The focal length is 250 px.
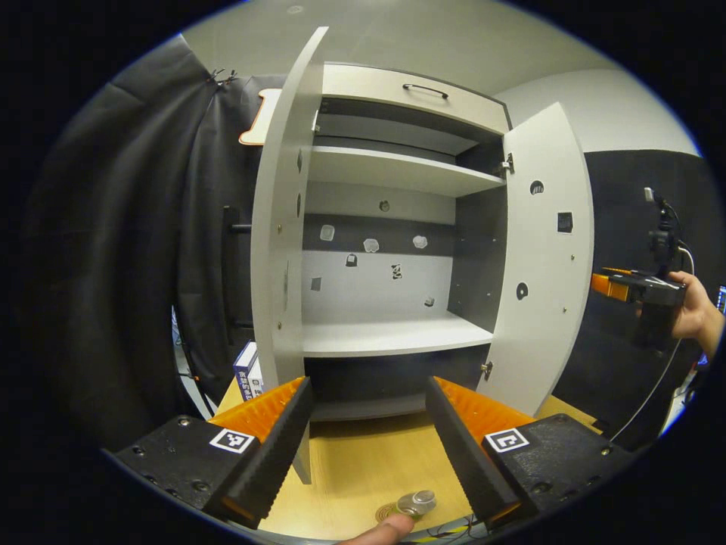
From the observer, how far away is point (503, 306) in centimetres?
49.9

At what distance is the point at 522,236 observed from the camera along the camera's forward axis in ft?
1.45

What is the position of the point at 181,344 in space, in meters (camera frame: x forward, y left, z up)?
(0.645, 0.651, -0.287)

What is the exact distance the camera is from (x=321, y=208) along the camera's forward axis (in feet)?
2.22

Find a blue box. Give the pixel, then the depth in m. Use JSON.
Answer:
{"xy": [246, 371], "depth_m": 0.473}

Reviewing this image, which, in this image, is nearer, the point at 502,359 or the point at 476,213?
the point at 502,359

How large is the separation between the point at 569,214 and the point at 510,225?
17.8cm

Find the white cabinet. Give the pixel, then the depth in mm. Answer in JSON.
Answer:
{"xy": [386, 337], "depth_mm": 562}

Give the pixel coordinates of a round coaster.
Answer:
[386,512]

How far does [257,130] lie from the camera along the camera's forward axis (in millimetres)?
625

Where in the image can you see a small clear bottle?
[418,501]

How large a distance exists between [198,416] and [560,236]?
1272 millimetres

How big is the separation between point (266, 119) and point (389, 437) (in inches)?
46.57

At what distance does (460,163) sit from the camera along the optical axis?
681mm

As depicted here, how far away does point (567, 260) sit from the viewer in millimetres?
319

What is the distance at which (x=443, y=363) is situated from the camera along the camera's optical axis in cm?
70.9

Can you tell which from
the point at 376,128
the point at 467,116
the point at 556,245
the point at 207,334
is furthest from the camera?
the point at 207,334

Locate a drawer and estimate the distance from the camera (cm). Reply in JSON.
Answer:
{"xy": [417, 94], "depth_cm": 40.1}

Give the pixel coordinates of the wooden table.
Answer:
(356, 462)

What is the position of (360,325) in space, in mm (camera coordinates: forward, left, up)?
(654, 8, -165)

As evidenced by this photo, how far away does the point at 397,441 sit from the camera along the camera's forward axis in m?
0.50

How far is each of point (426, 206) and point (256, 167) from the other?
1.905 feet

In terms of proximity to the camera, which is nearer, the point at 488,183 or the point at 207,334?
the point at 488,183
